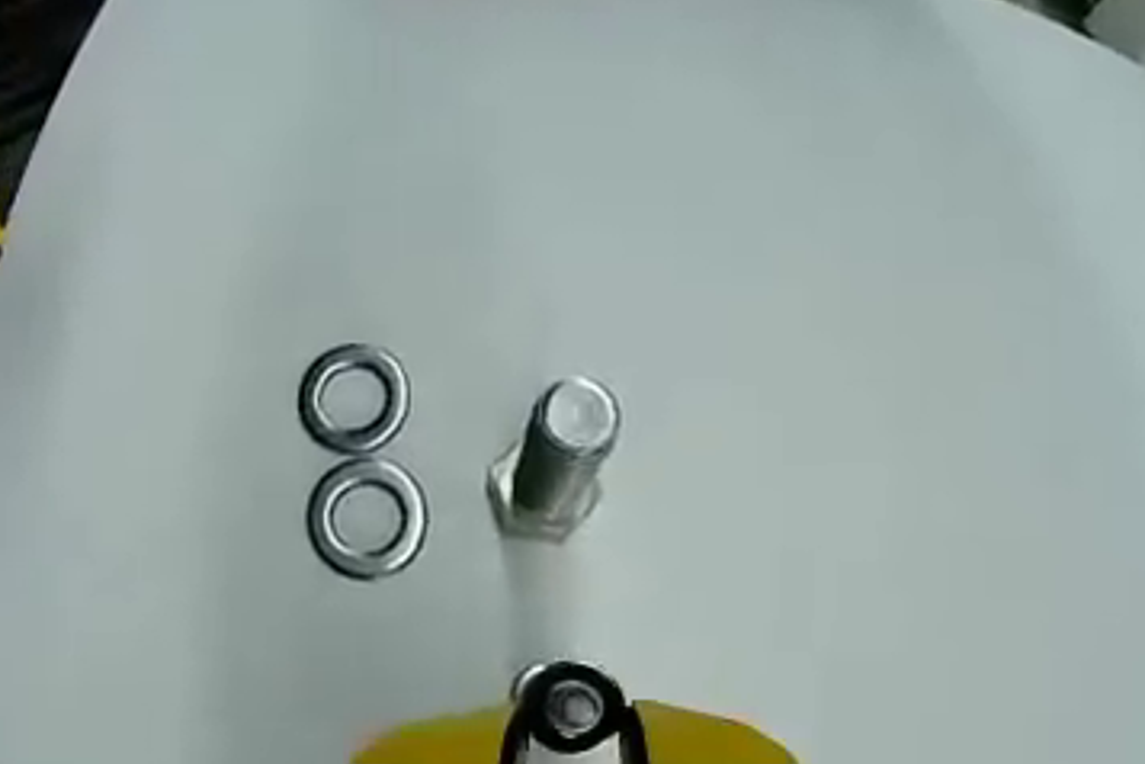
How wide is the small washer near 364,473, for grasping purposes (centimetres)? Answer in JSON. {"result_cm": 3.6}
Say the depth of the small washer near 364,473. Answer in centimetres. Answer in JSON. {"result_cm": 19.8}
